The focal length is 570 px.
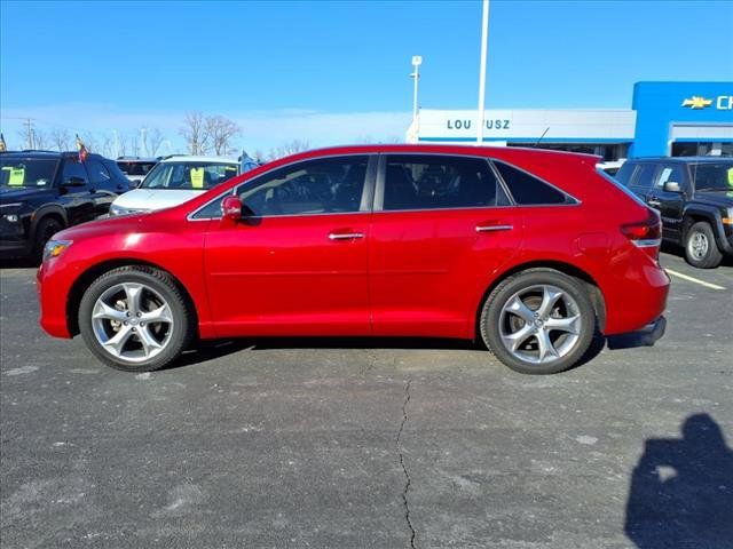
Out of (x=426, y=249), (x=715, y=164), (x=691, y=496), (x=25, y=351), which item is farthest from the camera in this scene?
(x=715, y=164)

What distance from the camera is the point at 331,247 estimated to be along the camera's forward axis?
13.7 feet

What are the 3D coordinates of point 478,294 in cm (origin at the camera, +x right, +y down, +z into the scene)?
(84, 15, 425)

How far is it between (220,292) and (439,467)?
2.14 m

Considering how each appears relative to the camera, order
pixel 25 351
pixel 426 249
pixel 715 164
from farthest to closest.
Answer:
1. pixel 715 164
2. pixel 25 351
3. pixel 426 249

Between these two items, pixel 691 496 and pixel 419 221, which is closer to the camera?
pixel 691 496

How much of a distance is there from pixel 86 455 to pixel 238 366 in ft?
4.91

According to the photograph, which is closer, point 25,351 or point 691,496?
point 691,496

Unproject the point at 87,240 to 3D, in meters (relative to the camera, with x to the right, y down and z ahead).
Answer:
(-2.15, -0.26, 4.36)

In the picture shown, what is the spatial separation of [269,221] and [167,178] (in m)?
6.30

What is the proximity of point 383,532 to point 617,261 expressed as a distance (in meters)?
2.72

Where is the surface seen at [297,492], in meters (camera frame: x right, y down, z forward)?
(-0.35, 1.10, 2.85)

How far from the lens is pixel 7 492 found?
288cm

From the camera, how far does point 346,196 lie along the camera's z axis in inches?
170

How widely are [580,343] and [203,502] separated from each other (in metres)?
2.91

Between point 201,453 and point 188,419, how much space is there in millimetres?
491

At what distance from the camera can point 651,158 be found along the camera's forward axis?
10.6 metres

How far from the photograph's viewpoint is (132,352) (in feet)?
14.7

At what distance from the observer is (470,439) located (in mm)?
3359

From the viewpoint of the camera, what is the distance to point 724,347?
5.04m

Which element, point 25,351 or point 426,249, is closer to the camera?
point 426,249

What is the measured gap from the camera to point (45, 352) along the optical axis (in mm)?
4984

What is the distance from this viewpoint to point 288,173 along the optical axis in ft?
14.5
